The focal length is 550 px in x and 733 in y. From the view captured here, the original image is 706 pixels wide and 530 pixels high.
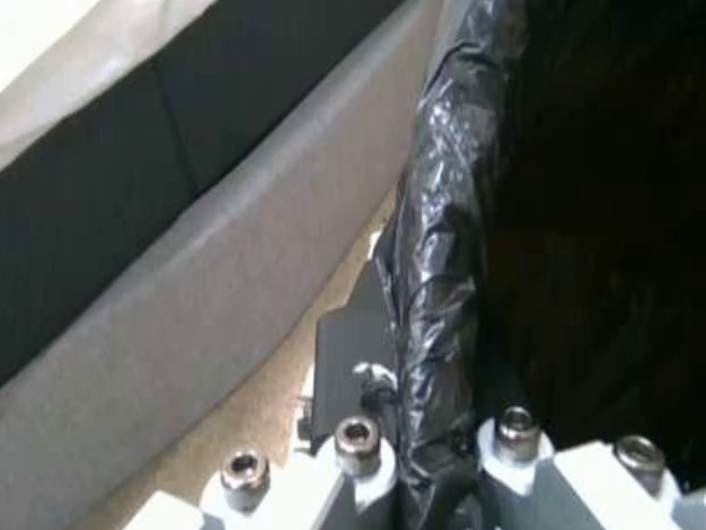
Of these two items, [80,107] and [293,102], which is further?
[293,102]

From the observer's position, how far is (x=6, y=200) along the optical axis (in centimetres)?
41.5

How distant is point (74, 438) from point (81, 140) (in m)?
0.222

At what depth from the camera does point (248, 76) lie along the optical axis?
22.98 inches

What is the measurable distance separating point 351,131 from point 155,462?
370 millimetres

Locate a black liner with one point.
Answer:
[446, 266]

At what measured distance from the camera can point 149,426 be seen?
1.894ft

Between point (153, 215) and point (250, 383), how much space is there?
0.619 ft

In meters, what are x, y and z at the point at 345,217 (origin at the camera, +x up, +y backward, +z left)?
(0.044, -0.708, 0.010)

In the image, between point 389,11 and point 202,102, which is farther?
point 389,11

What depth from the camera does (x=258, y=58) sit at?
58.9cm

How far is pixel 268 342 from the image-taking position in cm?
64.1

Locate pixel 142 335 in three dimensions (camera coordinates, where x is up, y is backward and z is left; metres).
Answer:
(-0.053, -0.537, 0.207)

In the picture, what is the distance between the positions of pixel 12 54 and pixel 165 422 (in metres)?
0.324

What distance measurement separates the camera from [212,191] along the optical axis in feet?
1.893

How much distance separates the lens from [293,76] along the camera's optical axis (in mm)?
638

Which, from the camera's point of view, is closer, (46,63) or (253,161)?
(46,63)

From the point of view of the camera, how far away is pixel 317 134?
2.115ft
